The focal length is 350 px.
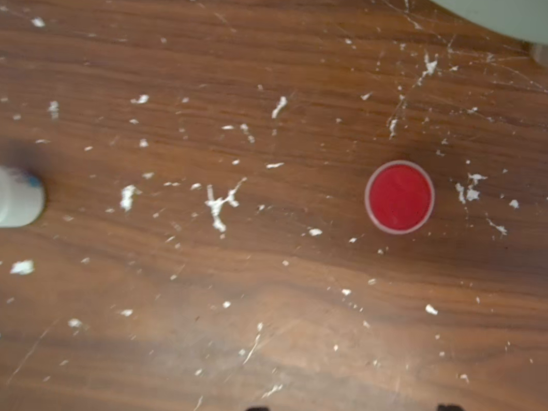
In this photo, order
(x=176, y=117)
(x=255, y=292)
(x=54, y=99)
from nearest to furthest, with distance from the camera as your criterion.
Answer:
(x=255, y=292), (x=176, y=117), (x=54, y=99)

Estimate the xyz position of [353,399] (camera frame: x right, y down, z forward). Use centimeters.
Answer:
(4.8, 10.9, 19.8)

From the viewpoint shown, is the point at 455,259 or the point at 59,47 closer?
the point at 455,259

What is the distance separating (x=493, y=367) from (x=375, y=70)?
178 millimetres

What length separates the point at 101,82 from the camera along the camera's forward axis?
0.254m

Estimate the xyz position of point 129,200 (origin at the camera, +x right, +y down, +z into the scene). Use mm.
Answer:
(-89, -2, 244)

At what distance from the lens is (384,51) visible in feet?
0.675

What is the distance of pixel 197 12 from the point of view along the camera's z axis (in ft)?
0.784

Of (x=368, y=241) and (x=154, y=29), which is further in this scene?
(x=154, y=29)

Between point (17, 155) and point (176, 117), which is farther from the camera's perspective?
point (17, 155)

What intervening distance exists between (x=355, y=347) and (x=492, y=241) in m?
0.100

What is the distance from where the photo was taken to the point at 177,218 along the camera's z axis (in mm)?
235

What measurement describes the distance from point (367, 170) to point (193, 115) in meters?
0.115

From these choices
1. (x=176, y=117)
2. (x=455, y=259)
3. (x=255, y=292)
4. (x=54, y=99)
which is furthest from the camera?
(x=54, y=99)

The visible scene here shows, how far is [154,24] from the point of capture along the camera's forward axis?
246mm

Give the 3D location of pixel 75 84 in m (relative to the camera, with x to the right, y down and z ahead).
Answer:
(-0.124, -0.072, 0.259)

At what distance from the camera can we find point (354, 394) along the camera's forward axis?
0.649ft

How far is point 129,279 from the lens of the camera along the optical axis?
0.790 ft

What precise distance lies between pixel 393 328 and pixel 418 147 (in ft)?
0.335

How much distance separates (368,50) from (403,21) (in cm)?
2.6

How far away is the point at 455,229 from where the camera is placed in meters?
0.188

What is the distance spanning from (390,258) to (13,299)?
0.249 m
